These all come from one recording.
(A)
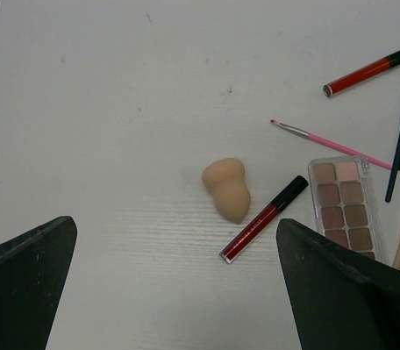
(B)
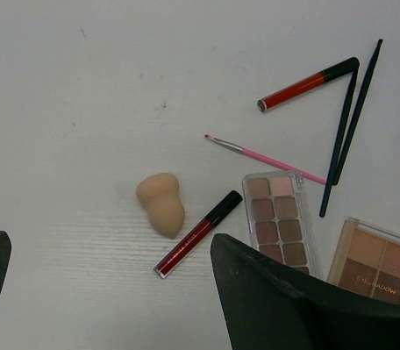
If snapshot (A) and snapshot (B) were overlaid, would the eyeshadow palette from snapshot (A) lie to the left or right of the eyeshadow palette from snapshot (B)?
right
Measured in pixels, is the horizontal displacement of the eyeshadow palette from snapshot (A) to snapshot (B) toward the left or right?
left
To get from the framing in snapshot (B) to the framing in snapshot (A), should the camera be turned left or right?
left
